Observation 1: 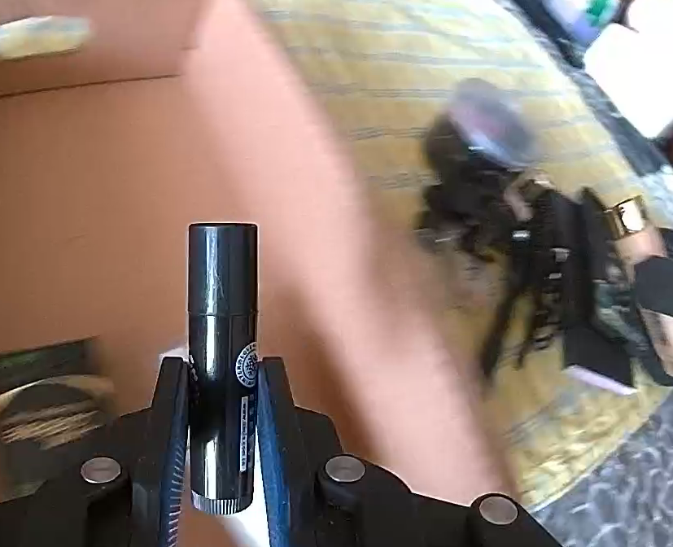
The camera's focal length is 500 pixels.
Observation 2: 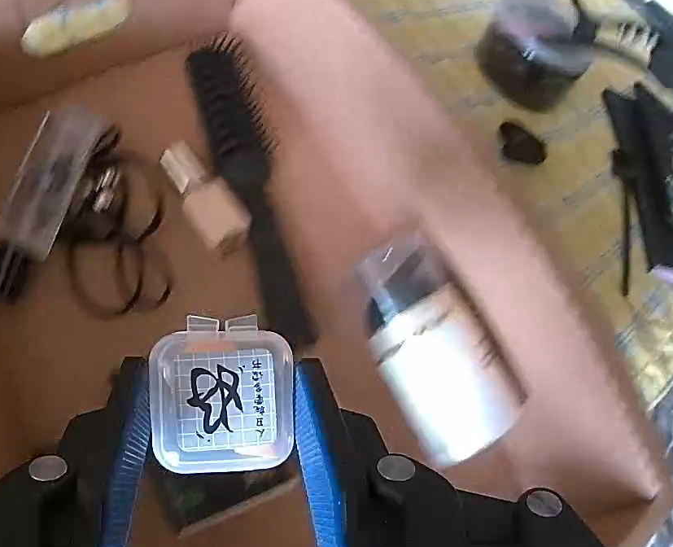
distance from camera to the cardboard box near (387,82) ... 21.1 cm
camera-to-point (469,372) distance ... 20.4 cm
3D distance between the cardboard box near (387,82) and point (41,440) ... 22.2 cm
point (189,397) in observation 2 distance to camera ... 10.6 cm
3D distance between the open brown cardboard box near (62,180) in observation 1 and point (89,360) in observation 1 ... 11.9 cm
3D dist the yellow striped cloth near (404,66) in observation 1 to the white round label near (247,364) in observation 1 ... 39.9 cm
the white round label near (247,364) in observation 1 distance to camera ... 11.1 cm
